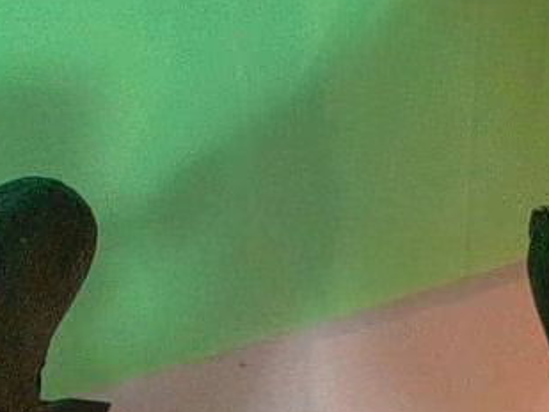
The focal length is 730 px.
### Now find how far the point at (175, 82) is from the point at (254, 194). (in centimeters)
About 7.9 centimeters.

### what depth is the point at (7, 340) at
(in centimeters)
About 7.4 centimeters.

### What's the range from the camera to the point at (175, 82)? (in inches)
About 12.6 inches.

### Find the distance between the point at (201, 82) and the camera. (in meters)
About 0.324 meters.

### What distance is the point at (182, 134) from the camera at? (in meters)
About 0.336 meters.

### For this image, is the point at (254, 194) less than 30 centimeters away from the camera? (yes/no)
No.

